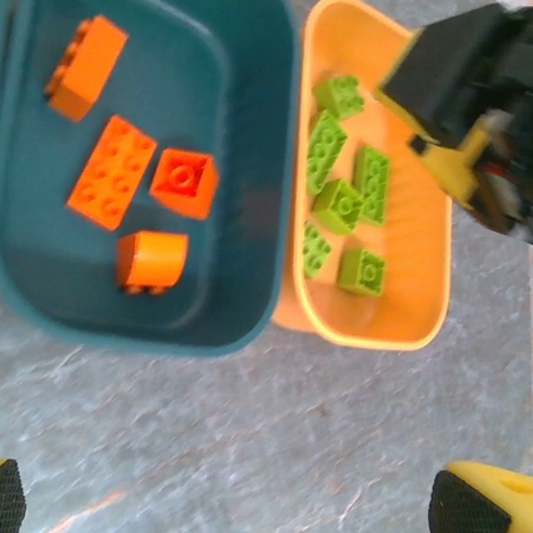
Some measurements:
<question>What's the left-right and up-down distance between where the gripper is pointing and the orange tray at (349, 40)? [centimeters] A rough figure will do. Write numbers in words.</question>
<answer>right: nine centimetres, up: nine centimetres</answer>
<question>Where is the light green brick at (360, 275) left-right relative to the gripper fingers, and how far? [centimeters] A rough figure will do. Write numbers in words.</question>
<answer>right: eleven centimetres</answer>
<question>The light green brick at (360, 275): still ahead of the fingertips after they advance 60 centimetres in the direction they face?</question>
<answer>no</answer>
